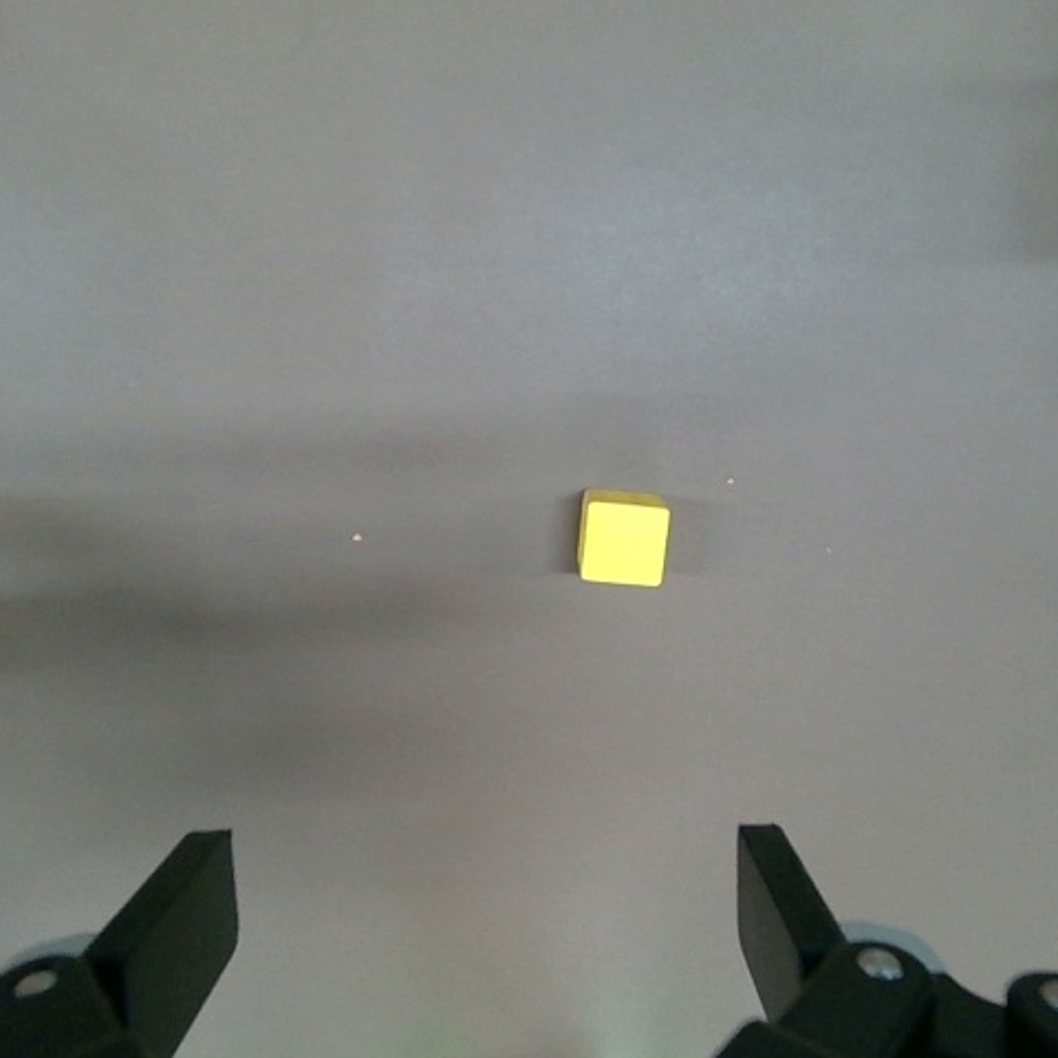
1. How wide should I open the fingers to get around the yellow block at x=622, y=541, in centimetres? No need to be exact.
about 5 centimetres
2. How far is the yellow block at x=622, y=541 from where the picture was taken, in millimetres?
about 518 millimetres
